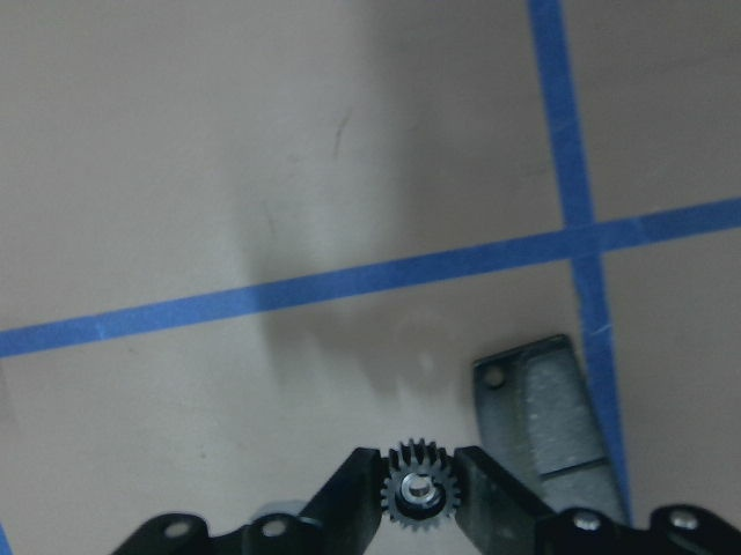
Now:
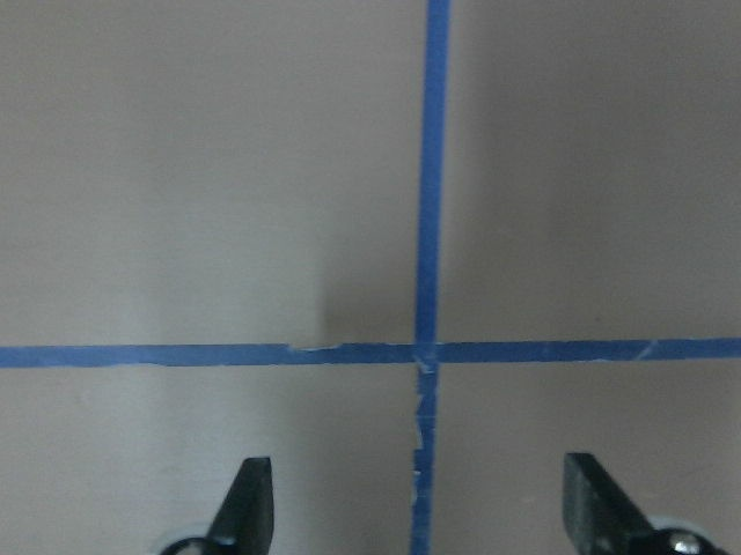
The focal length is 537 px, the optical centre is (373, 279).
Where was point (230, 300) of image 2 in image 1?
out of view
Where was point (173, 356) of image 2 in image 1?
out of view
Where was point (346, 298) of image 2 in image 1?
out of view
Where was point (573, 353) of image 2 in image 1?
out of view
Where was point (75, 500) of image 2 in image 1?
out of view
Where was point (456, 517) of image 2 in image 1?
out of view
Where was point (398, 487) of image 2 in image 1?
out of view
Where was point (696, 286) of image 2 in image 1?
out of view
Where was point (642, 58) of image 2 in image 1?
out of view
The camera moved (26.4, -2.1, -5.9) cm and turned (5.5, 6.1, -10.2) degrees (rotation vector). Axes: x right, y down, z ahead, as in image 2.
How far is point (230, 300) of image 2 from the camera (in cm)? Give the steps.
Same point in image 1: out of view, so can't triangulate
Depth by eye ≈ 24.5 cm
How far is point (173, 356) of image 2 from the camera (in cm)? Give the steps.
Same point in image 1: out of view, so can't triangulate
Depth by eye ≈ 24.7 cm
